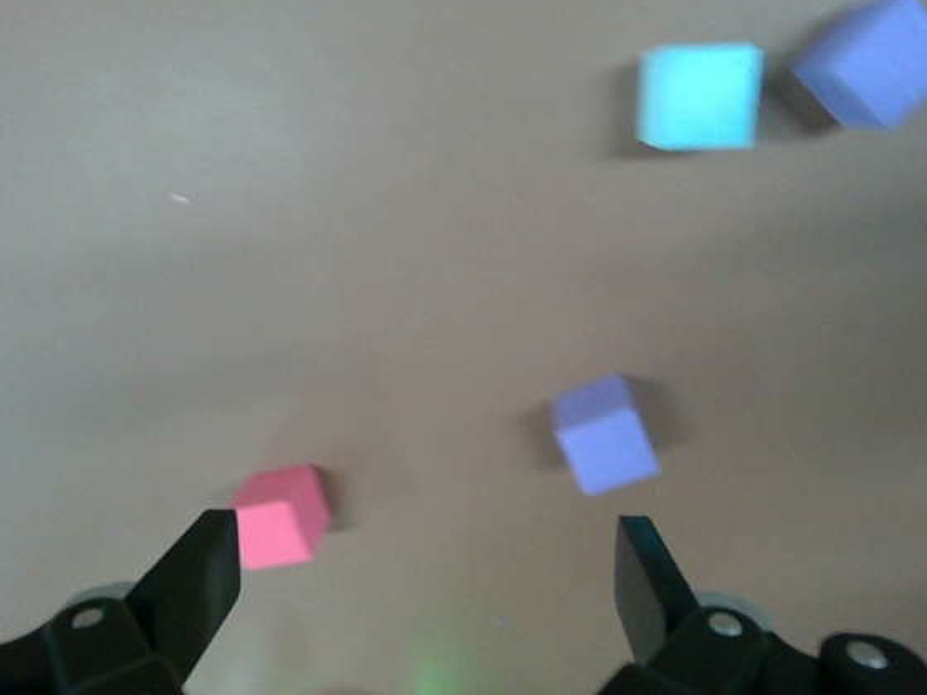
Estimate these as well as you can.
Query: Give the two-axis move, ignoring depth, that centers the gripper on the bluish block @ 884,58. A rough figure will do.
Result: Right: 27cm / up: 19cm
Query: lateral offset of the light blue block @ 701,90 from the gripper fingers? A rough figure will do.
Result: Right: 16cm
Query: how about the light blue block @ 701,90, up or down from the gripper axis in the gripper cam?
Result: Up
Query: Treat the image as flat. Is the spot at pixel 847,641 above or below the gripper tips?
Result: Below
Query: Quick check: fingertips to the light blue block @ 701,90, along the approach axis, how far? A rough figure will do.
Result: 26cm
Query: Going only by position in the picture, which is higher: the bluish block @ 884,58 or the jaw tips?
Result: The bluish block @ 884,58
